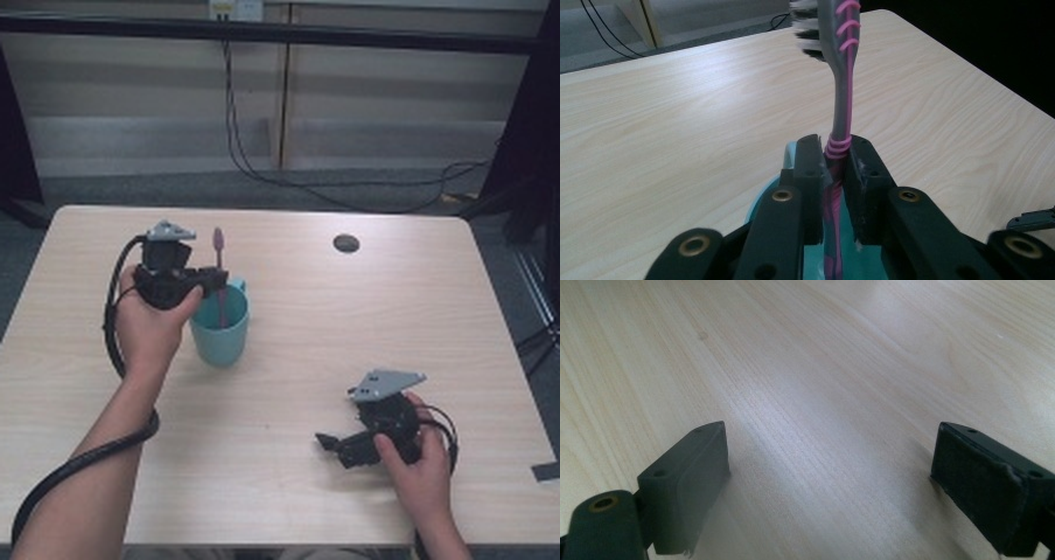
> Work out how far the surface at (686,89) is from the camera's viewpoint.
300 mm
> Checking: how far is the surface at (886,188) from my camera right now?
77 mm
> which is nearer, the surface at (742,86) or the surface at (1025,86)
the surface at (742,86)
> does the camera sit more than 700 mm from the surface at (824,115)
no
